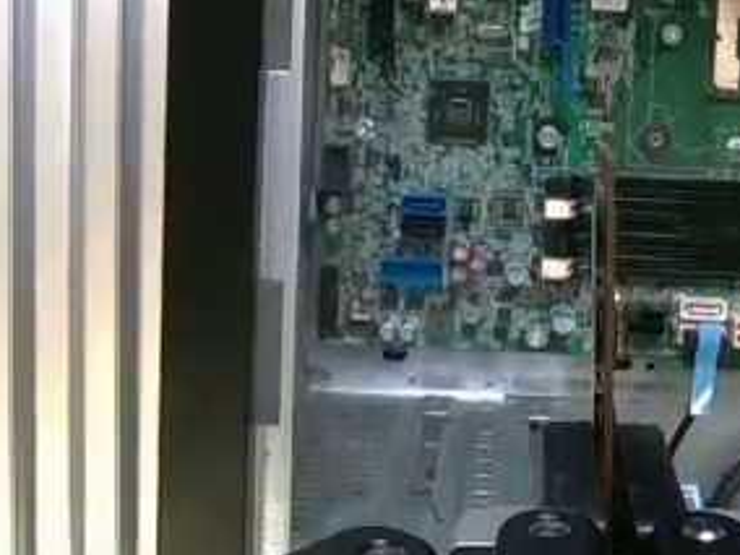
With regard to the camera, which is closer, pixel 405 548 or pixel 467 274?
pixel 405 548

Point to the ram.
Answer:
[608, 321]

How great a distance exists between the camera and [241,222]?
0.730 feet

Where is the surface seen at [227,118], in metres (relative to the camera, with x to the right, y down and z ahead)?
(-0.029, -0.033, 0.218)

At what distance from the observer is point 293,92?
0.727ft

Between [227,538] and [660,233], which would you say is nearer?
[227,538]

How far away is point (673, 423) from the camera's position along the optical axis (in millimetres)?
386

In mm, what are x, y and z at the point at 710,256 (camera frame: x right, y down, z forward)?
(122, -7, 360)

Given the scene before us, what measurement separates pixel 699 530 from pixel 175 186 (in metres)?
0.138

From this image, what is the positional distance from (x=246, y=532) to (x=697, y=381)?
0.617ft

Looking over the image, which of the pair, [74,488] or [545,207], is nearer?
[545,207]

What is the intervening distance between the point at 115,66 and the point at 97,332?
0.100 meters

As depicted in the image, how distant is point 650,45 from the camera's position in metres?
0.355

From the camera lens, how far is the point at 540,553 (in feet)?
0.376

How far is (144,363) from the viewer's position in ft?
1.346

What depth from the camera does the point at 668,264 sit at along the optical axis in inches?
14.29

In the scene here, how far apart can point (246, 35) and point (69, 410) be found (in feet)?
0.793

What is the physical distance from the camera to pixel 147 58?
0.391 metres
